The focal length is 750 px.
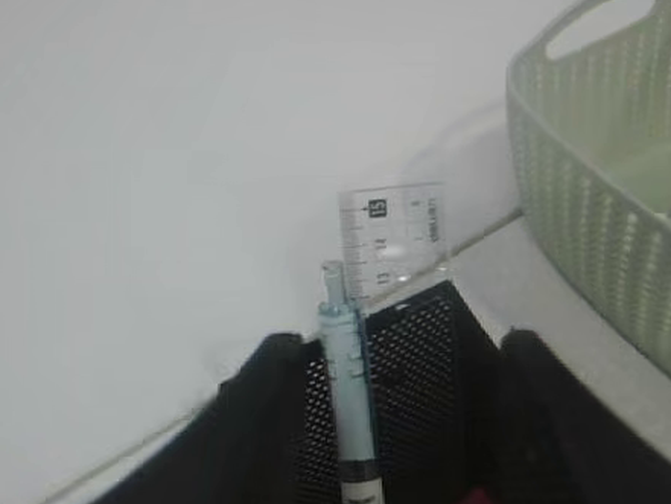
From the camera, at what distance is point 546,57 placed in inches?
12.74

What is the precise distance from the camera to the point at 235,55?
1.648ft

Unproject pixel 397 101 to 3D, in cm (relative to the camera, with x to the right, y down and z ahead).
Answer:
(3.8, -9.2, 44.9)

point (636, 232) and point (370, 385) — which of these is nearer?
point (370, 385)

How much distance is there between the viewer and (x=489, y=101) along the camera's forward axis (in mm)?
439

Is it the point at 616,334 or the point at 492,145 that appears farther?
the point at 492,145

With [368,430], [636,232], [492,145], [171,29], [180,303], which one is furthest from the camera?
[171,29]

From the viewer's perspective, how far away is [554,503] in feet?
0.290

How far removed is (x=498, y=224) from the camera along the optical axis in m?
0.375

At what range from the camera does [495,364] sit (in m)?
0.202

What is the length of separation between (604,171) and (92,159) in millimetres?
291

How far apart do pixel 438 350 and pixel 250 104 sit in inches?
11.27

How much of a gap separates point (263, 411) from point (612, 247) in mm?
212

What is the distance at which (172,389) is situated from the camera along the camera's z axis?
33.7 cm

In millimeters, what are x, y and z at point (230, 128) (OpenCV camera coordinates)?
(-63, -74, 451)

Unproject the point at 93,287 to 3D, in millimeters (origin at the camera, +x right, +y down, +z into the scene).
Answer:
(-119, 17, 383)

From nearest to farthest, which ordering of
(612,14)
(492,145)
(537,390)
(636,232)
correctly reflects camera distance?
(537,390) < (636,232) < (492,145) < (612,14)

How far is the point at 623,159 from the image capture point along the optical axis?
15.07 inches

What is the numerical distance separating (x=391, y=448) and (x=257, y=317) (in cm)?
14.7

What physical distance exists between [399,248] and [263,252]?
0.606 feet

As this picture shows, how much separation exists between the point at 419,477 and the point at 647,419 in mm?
121

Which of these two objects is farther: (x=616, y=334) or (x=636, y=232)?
(x=616, y=334)

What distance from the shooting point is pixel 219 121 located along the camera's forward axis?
1.501 feet
